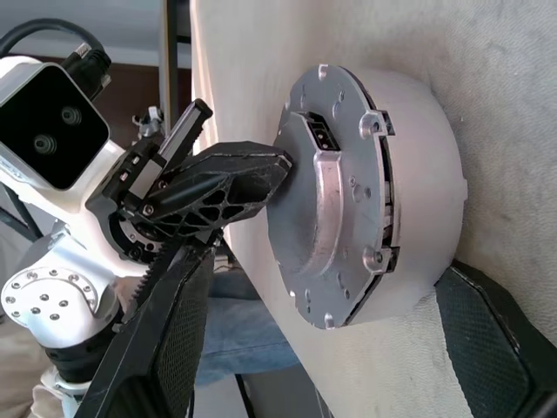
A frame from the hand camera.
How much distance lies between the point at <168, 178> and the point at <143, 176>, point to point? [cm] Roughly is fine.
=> 1 centimeter.
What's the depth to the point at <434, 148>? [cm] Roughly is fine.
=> 9 centimeters.
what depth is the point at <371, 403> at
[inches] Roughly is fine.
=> 6 inches.
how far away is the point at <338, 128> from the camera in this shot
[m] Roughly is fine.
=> 0.10 meters.
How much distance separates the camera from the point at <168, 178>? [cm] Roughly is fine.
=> 15 centimeters.
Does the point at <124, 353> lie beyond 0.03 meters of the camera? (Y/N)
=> Y.
